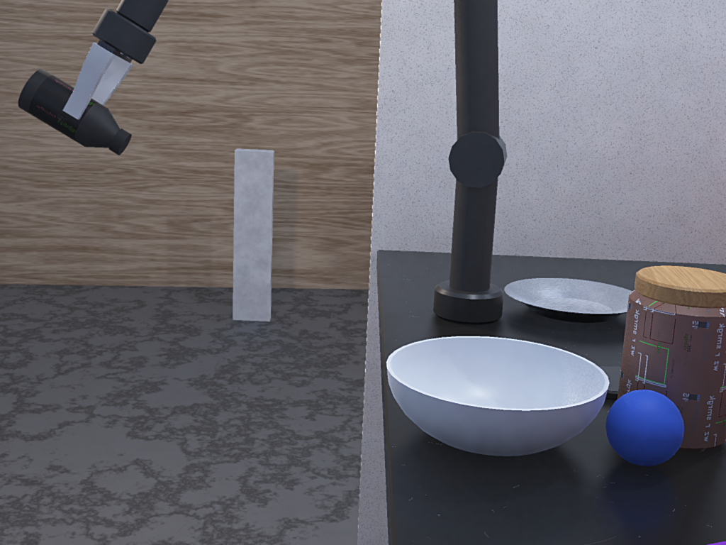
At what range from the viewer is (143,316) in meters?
3.373

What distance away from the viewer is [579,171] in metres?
1.410

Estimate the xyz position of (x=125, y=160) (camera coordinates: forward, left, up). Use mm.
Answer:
(3673, 932, 441)

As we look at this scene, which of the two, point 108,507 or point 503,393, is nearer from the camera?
point 503,393

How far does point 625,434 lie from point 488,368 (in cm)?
15.9

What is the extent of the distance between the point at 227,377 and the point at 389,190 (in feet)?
4.968

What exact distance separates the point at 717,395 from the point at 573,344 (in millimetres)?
284

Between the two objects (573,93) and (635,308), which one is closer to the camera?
(635,308)

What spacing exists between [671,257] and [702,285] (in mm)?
756

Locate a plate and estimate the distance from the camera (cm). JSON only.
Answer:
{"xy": [571, 299], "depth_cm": 117.7}

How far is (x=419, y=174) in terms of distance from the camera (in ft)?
4.634

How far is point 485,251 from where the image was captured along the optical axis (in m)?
1.058

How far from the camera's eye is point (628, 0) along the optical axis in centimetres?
135.3

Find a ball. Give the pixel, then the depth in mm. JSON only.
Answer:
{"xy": [644, 428], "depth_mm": 680}

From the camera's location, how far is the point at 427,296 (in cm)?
117.3

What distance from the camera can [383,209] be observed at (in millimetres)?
1425

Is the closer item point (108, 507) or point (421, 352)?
point (421, 352)

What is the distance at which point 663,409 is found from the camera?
68.6 centimetres

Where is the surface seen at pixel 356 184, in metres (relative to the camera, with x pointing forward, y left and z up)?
(3.794, 0.024, 0.357)
